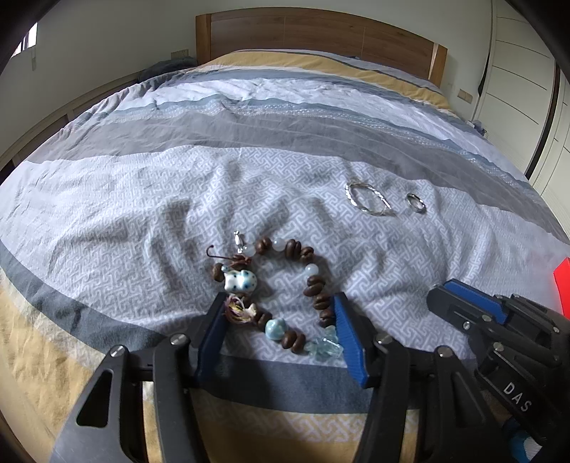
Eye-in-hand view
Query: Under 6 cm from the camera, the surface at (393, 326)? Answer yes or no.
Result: No.
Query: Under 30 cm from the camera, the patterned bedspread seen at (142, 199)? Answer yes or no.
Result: Yes.
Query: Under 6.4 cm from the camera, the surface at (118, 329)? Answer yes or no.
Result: No.
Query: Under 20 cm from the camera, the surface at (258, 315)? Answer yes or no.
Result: Yes.
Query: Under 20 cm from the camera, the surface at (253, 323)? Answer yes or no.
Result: Yes.
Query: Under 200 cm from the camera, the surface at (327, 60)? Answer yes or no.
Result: Yes.
